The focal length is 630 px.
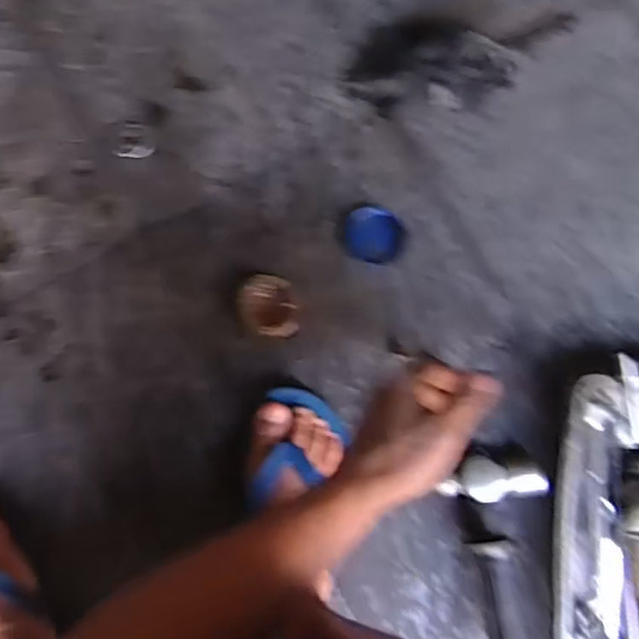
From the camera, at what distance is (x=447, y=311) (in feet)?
2.24

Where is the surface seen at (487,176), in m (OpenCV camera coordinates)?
(0.179, -0.158, 0.694)

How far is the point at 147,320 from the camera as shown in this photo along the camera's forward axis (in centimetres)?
63.6

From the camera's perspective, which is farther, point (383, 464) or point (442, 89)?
point (442, 89)

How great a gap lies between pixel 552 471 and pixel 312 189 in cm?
36.2

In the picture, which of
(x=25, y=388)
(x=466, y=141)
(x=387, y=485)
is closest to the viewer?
(x=387, y=485)

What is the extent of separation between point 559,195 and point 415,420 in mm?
367

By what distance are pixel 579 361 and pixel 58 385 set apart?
0.52 metres

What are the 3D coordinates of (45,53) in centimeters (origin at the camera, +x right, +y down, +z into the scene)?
(-29.9, -29.0, 63.2)

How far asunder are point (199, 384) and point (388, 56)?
399 mm

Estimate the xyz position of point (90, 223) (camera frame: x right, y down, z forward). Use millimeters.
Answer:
(-241, -101, 629)

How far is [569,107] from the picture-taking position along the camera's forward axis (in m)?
0.69

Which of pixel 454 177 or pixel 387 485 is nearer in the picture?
pixel 387 485

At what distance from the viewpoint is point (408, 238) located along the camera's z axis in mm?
672

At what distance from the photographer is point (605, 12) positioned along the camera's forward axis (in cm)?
72.2

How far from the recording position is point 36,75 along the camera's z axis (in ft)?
2.06

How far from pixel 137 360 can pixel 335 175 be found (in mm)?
284

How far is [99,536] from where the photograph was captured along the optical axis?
614mm

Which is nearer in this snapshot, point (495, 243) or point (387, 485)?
point (387, 485)

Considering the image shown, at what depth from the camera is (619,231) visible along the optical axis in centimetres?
70.4

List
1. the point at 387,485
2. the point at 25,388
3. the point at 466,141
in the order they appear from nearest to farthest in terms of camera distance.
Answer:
1. the point at 387,485
2. the point at 25,388
3. the point at 466,141

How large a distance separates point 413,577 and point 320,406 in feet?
0.62

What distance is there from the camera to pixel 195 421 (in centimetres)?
63.6
